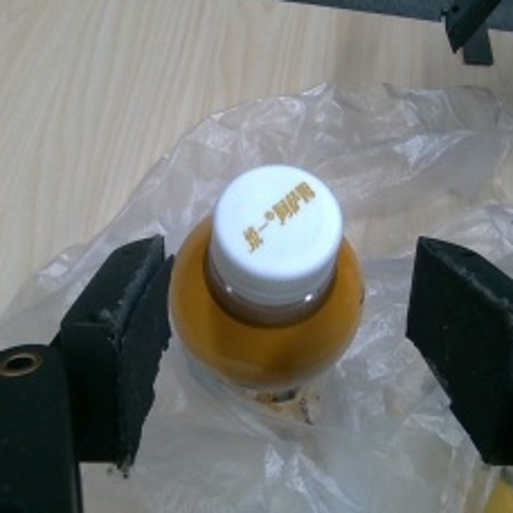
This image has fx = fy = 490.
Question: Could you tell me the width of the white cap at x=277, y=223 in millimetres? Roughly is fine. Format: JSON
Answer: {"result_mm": 27}

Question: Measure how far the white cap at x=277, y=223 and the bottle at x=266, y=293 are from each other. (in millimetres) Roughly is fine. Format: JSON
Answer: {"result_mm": 16}

